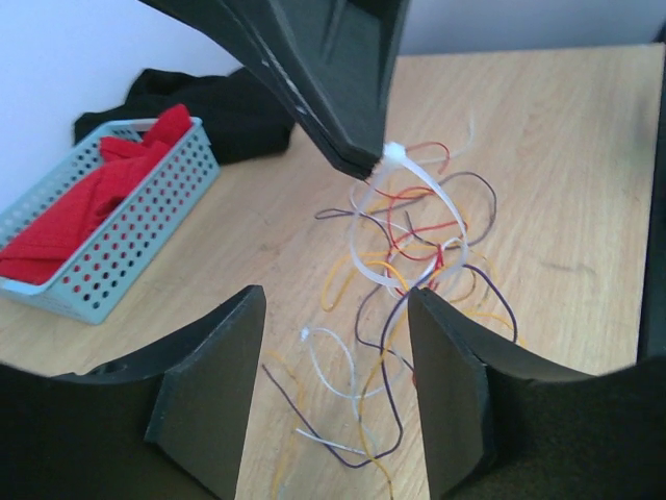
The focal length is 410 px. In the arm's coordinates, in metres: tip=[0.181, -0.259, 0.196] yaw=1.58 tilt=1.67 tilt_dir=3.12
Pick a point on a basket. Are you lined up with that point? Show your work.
Basket: at (94, 280)
Going straight down, the gripper lands at: (401, 466)
Gap right in the picture ≈ -0.299 m
Gap up in the picture ≈ 0.194 m
Picture right, in the arm's axes = (cos(yaw), sin(yaw)) = (cos(1.58), sin(1.58)) = (-0.009, 1.000)
Picture up, in the arm's axes = (-sin(yaw), cos(yaw)) = (-1.000, -0.009)
Move = gap right · picture right + gap up · picture up = -0.299 · (-0.009, 1.000) + 0.194 · (-1.000, -0.009) = (-0.191, -0.301) m
Target = tip + move = (0.181, -0.259) + (-0.191, -0.301) = (-0.010, -0.560) m
Length of the move = √((-0.191)² + (-0.301)²) = 0.356 m
Lined up (within 0.02 m)? 0.356 ≥ 0.02, so no
